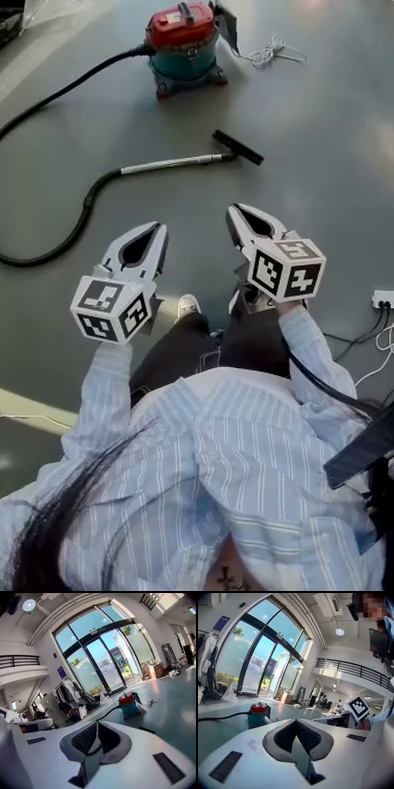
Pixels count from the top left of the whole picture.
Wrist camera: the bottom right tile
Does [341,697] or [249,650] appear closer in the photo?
[249,650]

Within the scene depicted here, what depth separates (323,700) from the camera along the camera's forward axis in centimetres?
657.1

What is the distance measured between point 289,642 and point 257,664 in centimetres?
189.9

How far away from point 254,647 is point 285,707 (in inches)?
99.96

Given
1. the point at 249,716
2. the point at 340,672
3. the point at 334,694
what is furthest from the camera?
the point at 334,694

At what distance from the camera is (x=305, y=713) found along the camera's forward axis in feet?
8.25

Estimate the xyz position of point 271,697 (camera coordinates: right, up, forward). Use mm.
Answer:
(-1252, -342, 2797)

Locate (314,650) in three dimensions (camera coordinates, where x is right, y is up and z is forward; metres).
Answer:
(1.282, 2.834, 3.487)

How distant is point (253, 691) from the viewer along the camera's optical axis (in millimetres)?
1958

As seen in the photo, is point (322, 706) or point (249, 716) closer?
point (249, 716)

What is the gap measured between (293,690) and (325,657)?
347.6 centimetres

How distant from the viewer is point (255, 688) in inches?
78.69

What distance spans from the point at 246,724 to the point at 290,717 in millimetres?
1263

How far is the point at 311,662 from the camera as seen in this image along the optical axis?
12.273 ft

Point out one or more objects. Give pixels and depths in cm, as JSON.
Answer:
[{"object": "vacuum", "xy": [258, 712], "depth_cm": 86.1}]

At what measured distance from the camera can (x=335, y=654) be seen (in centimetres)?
336.7

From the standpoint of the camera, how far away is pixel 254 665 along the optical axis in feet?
5.53

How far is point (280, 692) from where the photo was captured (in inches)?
117.71
